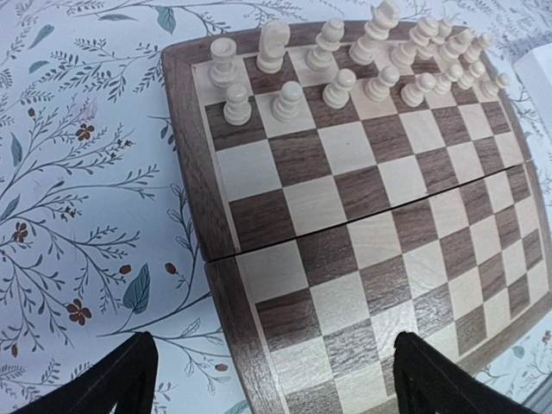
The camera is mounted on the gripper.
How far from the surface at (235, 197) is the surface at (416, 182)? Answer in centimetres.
11.4 cm.
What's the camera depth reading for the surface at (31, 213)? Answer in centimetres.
16.5 cm.
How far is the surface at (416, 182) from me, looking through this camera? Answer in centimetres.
17.4 cm.
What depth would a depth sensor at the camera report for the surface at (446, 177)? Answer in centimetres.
17.8 cm.
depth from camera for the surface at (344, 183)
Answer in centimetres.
16.7 cm.
